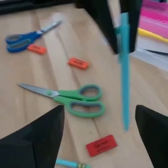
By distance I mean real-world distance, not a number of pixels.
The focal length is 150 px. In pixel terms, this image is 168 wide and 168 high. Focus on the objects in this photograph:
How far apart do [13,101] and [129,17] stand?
10.43 inches

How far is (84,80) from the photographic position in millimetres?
334

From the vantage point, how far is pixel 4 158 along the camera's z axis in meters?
0.041

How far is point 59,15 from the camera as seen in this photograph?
1.699 ft

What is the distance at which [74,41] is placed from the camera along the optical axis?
0.425 meters

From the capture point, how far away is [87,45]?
412mm

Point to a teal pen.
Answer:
[124, 80]

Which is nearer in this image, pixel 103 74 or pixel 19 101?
pixel 19 101

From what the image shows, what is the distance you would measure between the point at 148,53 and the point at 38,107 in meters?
0.263

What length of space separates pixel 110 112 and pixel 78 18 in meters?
0.353

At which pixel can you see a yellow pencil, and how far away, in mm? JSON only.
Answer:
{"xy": [159, 38], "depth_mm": 405}

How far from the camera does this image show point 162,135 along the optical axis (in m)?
0.074

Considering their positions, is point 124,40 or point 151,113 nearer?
point 151,113

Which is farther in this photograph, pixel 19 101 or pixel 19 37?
pixel 19 37

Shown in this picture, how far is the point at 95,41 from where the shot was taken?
1.388ft

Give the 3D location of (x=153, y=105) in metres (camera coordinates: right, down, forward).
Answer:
(0.136, 0.042, 0.292)

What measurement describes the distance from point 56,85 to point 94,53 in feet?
0.442

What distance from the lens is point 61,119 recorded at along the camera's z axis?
96 millimetres

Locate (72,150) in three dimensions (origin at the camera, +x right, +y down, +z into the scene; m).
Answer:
(-0.019, 0.108, 0.244)
